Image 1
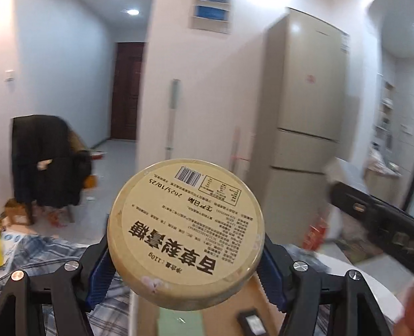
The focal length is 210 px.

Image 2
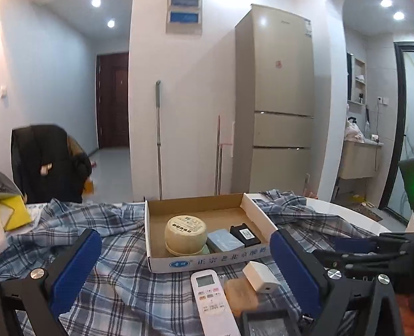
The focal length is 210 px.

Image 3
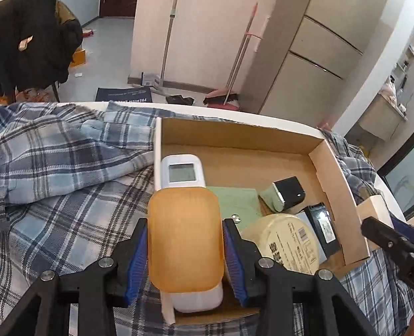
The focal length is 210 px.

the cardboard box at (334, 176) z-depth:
25 cm
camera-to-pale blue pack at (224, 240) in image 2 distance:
35 cm
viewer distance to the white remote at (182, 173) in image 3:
19 cm
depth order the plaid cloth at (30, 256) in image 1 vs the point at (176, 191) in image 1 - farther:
the plaid cloth at (30, 256) in image 1
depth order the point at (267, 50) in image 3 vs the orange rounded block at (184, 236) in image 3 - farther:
the point at (267, 50) in image 3
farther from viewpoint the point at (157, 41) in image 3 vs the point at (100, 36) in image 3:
the point at (100, 36) in image 3
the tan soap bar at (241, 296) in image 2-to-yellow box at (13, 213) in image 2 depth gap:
8 cm
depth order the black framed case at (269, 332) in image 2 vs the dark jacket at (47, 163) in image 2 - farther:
the dark jacket
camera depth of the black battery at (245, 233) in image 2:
38 cm
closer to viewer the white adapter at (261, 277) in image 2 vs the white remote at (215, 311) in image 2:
the white remote
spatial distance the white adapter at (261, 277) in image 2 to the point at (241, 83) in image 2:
158 cm
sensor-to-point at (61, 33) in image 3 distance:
74 cm
